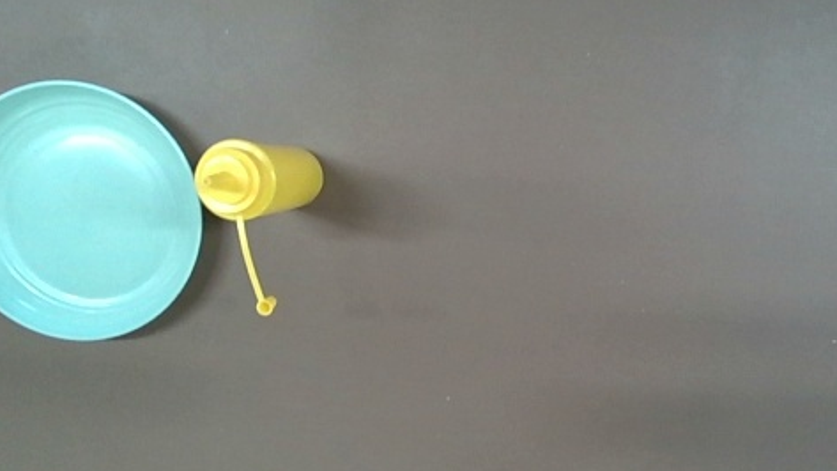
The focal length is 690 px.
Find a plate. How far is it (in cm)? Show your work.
Location: (68, 195)
Opposite edges: (71, 82), (71, 339)
Span in the image = 339 - 82 = 257 px
Real span ~ 19.9 cm
Distance = focal length * real span / span in the image = 690 * 19.9 / 257 = 53.4 cm
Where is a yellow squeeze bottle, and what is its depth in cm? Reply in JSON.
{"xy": [248, 181], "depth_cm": 39.1}
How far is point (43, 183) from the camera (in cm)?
53.4
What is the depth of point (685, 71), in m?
0.520
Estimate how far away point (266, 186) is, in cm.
40.5
